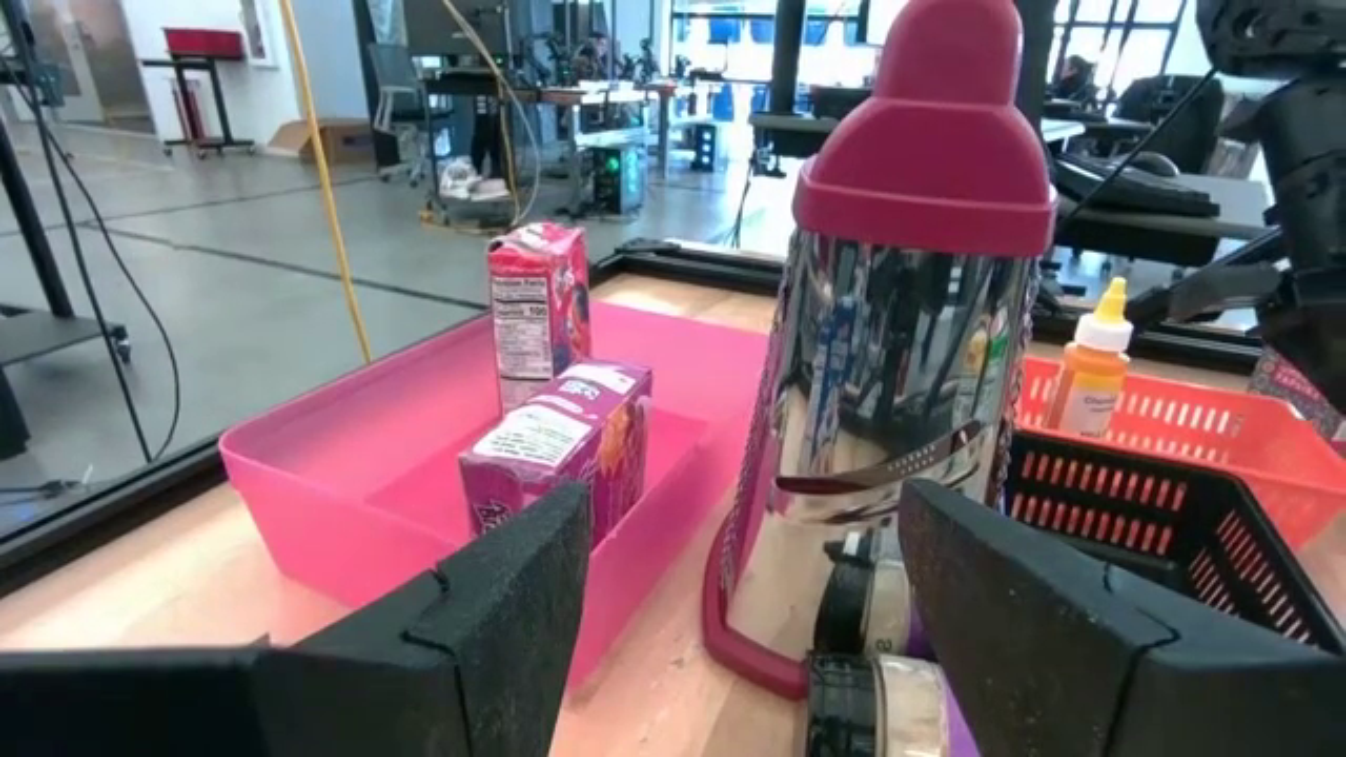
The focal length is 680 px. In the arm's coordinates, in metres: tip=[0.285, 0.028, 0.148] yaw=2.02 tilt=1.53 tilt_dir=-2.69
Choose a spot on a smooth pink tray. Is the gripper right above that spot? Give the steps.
Smooth pink tray: pixel (360, 446)
Spot straight below the gripper: below the image
Offset right in the image ≈ -0.173 m
Offset up in the image ≈ 0.229 m
Image right, in the arm's axes = (cos(yaw), sin(yaw)) = (cos(2.02), sin(2.02)) = (-0.434, 0.901)
Image up, in the arm's axes = (-sin(yaw), cos(yaw)) = (-0.901, -0.434)
Move = offset right × image right + offset up × image up = -0.173 × (-0.434, 0.901) + 0.229 × (-0.901, -0.434) = (-0.131, -0.255) m
Target = tip + move = (0.285, 0.028) + (-0.131, -0.255) = (0.154, -0.227) m
Length of the move = √((-0.131)² + (-0.255)²) = 0.287 m
Lined up (within 0.02 m)? 0.287 ≥ 0.02, so no
